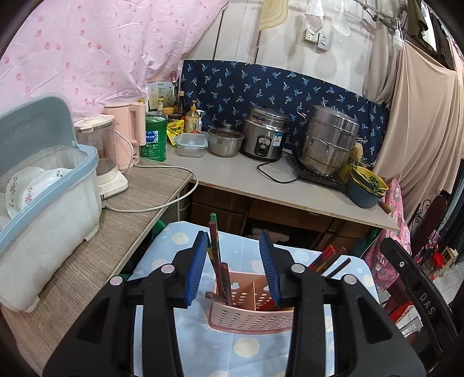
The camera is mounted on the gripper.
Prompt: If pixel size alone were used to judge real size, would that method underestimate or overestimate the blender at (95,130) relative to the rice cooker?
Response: overestimate

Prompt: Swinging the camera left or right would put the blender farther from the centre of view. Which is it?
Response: right

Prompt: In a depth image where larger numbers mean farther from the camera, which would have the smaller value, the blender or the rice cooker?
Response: the blender

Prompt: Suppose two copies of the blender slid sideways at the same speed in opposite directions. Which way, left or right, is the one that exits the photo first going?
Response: left

